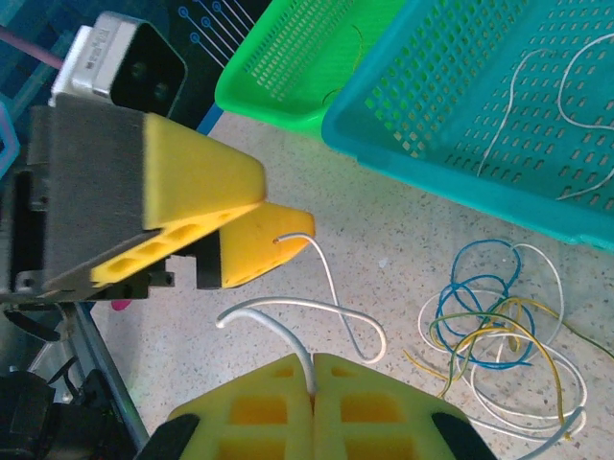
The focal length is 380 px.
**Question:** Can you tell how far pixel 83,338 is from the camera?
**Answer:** 59.3 cm.

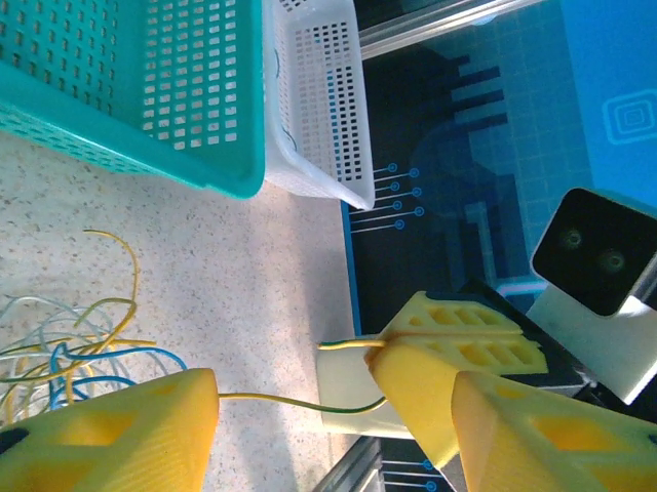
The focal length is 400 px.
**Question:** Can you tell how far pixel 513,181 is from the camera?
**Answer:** 67.3 cm.

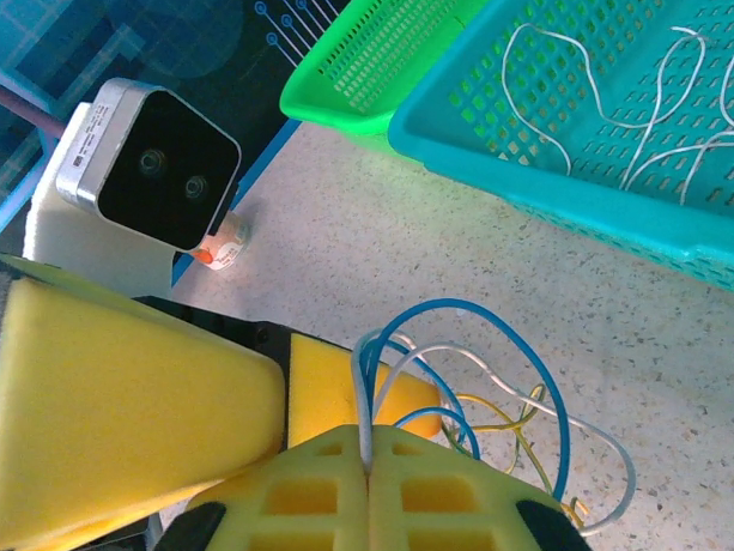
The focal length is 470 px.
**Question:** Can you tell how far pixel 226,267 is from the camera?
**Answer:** 58.0 cm.

